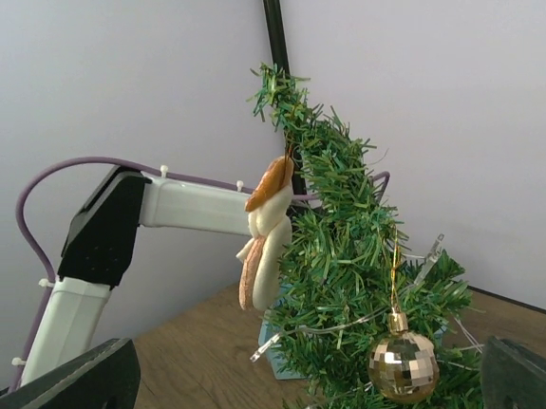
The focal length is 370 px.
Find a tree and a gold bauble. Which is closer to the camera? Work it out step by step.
Tree: at (336, 260), depth ≈ 22.6 cm
Gold bauble: at (402, 367), depth ≈ 18.4 cm
Comparison: 18.4 < 22.6
Answer: gold bauble
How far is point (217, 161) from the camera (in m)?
0.909
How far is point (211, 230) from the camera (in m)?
0.437
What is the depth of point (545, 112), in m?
0.587
